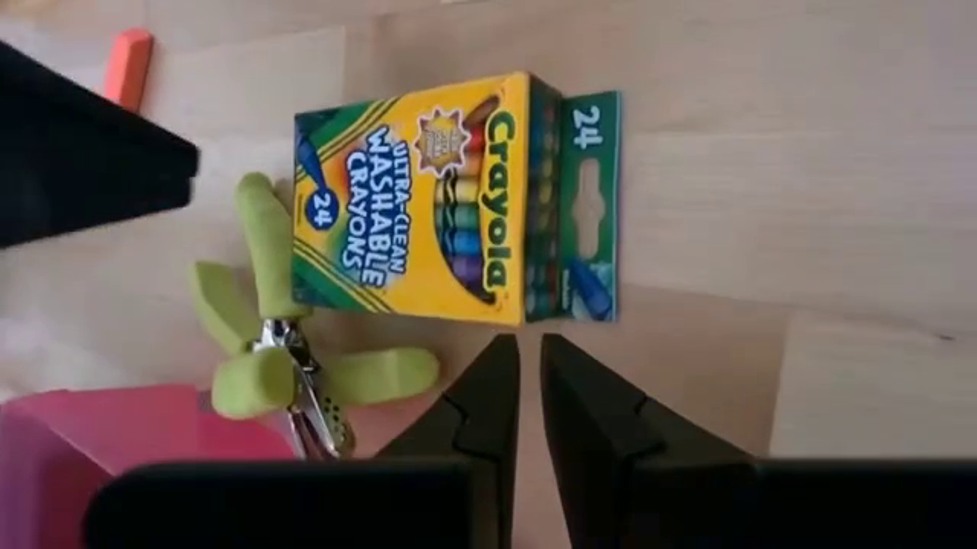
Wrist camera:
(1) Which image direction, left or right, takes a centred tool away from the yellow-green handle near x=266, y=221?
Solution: Right.
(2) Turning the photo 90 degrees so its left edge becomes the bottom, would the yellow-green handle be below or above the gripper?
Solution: Below.
